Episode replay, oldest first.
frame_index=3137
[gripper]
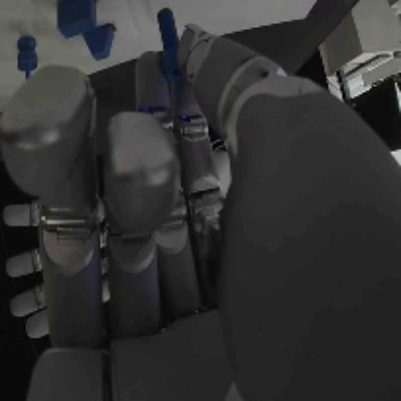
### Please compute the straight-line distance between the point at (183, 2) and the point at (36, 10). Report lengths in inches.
4.1

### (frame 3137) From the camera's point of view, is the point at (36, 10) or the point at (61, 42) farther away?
point at (61, 42)

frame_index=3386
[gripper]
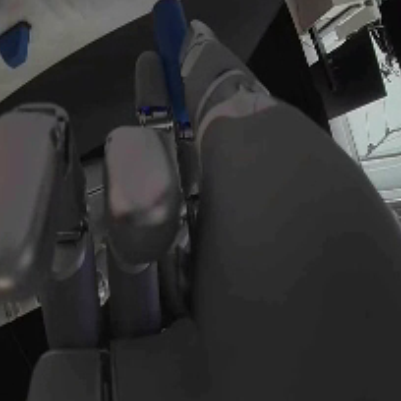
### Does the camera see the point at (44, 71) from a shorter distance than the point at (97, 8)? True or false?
False

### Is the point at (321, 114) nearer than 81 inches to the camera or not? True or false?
True

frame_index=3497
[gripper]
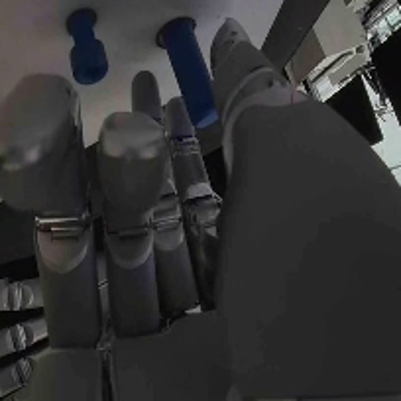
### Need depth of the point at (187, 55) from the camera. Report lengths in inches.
4.4

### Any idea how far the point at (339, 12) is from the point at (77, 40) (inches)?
58.5

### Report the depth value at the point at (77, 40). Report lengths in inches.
3.3

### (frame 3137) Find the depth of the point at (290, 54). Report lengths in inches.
13.8

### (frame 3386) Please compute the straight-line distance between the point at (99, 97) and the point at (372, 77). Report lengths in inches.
54.8

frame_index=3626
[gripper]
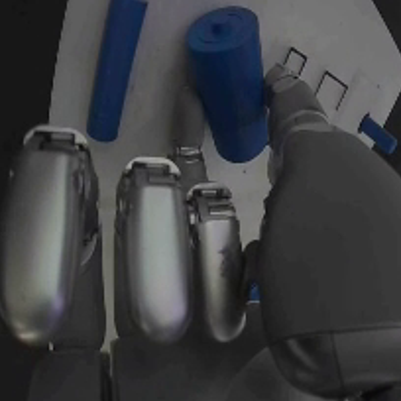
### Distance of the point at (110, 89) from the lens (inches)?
3.8

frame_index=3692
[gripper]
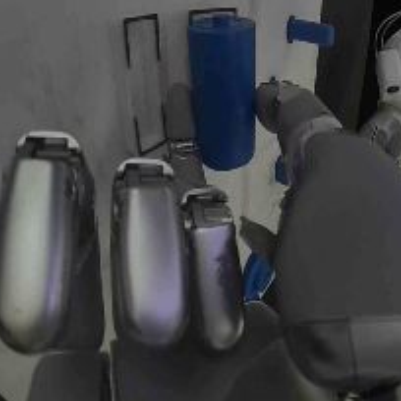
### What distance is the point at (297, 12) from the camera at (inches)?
8.4

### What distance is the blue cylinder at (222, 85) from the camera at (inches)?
4.8

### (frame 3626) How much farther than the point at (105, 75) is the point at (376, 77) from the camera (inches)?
5.0

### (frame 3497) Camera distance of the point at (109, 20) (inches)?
3.7

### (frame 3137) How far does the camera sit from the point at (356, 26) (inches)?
38.4

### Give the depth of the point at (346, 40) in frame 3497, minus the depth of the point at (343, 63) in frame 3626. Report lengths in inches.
37.4

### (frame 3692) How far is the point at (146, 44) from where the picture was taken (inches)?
4.5

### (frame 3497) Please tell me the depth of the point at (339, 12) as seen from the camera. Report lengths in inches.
43.8

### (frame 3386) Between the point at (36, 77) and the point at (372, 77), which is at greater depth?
point at (372, 77)

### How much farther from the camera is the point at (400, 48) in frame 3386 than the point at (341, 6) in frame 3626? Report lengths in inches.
26.6

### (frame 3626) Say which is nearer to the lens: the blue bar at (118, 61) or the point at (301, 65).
blue bar at (118, 61)

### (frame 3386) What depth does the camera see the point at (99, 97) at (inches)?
13.2

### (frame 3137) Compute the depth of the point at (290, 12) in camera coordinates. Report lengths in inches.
8.9

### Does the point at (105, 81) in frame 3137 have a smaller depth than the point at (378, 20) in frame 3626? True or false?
False

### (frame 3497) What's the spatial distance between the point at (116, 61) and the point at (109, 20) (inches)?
1.2

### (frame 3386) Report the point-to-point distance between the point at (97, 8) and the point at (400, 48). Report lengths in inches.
47.2

